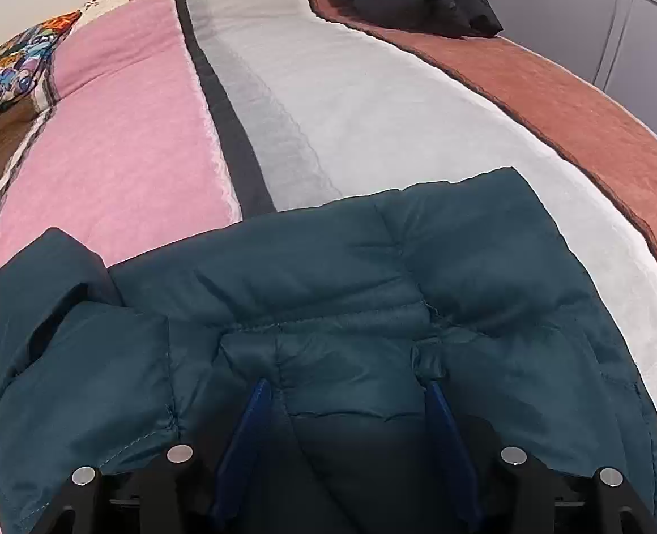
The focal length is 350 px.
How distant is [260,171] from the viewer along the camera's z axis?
0.292 m

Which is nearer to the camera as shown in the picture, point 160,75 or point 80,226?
point 80,226

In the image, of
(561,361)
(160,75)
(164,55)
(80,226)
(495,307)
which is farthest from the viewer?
(164,55)

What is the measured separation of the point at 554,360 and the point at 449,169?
208 millimetres

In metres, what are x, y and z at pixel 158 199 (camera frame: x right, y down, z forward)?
(-0.150, -0.062, 0.280)

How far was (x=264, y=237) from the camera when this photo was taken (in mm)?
174

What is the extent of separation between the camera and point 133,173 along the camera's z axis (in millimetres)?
310

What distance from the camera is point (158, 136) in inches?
13.88

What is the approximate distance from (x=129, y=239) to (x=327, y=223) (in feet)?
0.577

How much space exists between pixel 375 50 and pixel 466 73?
0.161 metres

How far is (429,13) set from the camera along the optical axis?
1.783 feet

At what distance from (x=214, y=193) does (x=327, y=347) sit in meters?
0.189

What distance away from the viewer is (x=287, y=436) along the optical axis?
0.121 m

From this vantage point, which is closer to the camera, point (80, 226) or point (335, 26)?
point (80, 226)

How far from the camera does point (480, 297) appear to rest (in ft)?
0.490

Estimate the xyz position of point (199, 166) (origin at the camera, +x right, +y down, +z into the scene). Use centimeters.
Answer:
(-12.2, -9.7, 30.5)

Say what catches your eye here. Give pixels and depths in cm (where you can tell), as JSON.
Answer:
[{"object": "bed", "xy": [124, 159], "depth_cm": 33.2}, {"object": "patterned pillow", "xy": [16, 68]}, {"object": "teal quilted puffer jacket", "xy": [328, 285], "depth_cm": 16.2}]

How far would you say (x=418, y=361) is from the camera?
0.473 ft
